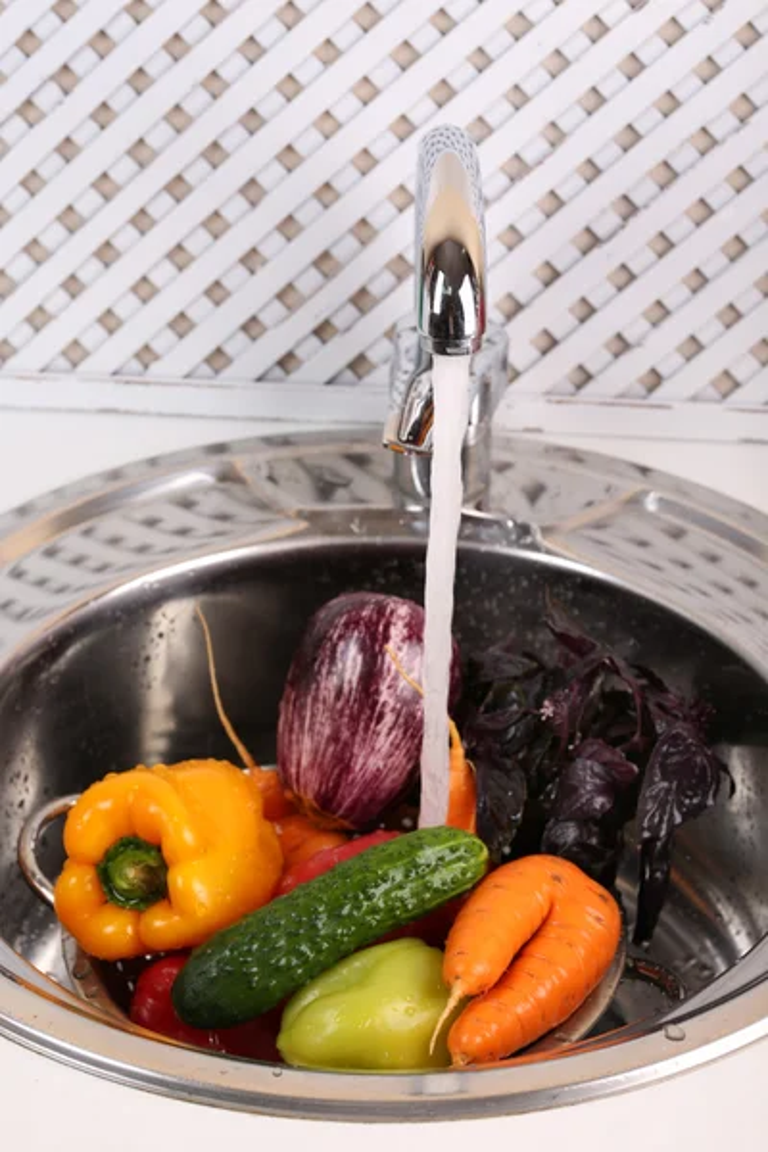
Prompt: What's the grasp width for the yellow bell pepper at pixel (164, 859), in cm? Answer in JSON.
Response: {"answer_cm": 8.5}

Prompt: Which has the larger depth value, the purple eggplant or the green pepper at pixel (371, 1012)? Answer in JSON.
Response: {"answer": "purple eggplant"}

Prompt: What gripper opening do I need for the purple eggplant, in cm? Answer in JSON.
Response: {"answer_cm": 11.1}

Prompt: Could you tell me the width of the orange carrot at pixel (525, 955), in cm? Answer in JSON.
Response: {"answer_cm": 6.5}

Prompt: From this photo, how wide is the green pepper at pixel (371, 1012), in cm? Answer in JSON.
Response: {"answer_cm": 5.0}

Prompt: Give an estimate of the distance between the green pepper at pixel (371, 1012) and the yellow bell pepper at pixel (164, 859). In cm, please. Answer in JSON.
Response: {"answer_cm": 13.8}

Prompt: What is the distance between the camera and the orange carrot at pixel (525, 955), in cm? Answer in JSON.
Response: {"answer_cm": 97.4}

